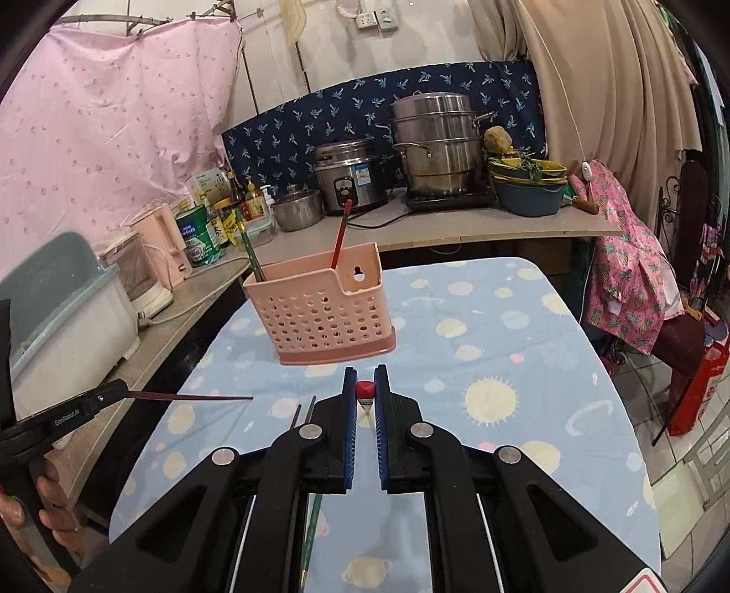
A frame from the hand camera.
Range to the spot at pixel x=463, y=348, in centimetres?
It's 37.2 cm away.
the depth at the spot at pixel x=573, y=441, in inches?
Roughly 8.3 in from the viewpoint.
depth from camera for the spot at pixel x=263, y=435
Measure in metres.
That's 0.320 m.
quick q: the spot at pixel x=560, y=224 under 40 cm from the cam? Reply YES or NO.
NO
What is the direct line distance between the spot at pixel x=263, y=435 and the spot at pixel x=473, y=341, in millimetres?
roughly 311 mm
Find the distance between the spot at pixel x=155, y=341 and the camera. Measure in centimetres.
About 46.7 cm from the camera.
